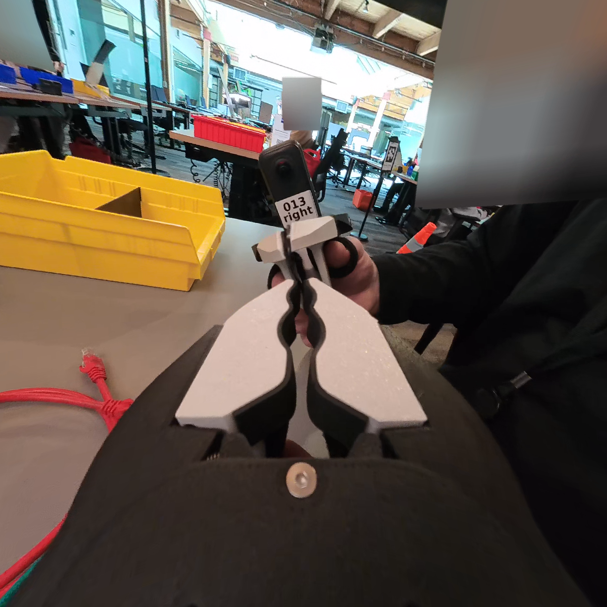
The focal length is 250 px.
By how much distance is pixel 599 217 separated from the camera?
0.753 feet

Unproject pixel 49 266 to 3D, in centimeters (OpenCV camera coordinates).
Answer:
(-32.5, -4.7, 32.5)

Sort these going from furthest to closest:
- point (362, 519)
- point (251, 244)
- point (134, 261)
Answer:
point (251, 244) → point (134, 261) → point (362, 519)

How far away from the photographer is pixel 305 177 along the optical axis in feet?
0.836

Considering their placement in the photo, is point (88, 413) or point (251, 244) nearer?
point (88, 413)

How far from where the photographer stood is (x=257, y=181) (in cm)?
256.3

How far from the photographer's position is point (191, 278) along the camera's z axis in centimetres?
35.1

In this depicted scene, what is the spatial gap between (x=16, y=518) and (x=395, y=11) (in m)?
7.171

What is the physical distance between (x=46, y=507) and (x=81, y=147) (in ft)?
11.944

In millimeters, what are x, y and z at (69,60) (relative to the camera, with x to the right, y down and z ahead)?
(-4170, -4333, 4536)

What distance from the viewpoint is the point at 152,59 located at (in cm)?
495.3

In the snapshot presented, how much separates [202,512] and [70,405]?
245mm

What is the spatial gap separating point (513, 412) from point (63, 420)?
381mm

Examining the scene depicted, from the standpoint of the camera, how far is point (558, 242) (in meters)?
0.255

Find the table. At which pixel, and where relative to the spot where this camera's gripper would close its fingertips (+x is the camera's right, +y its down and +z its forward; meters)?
(98, 315), offset (-0.237, 0.024, 0.152)

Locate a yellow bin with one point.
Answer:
(98,236)

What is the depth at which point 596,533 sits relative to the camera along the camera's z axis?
17.0 centimetres

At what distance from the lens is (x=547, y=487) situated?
0.643ft

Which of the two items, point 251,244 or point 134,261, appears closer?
point 134,261
